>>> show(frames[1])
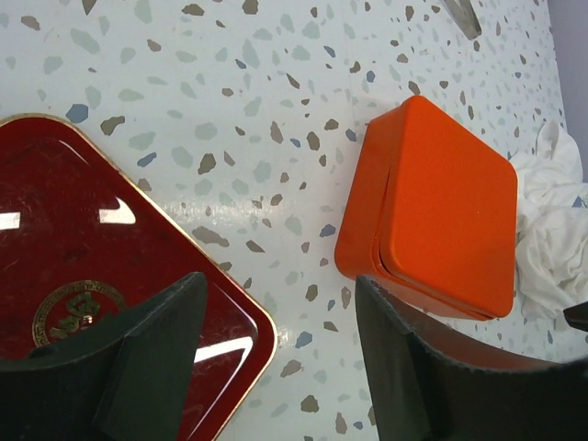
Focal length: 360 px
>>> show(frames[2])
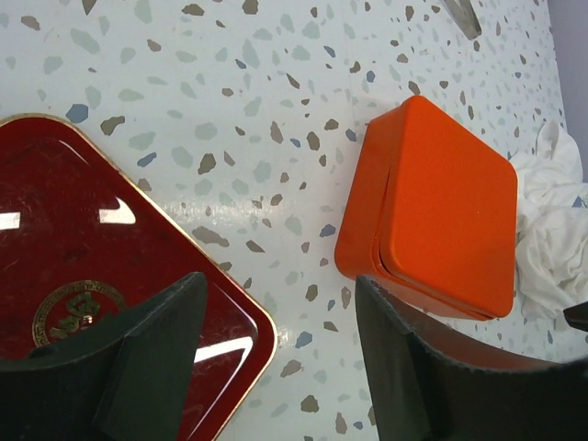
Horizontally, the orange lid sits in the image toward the right.
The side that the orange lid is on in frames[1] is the right.
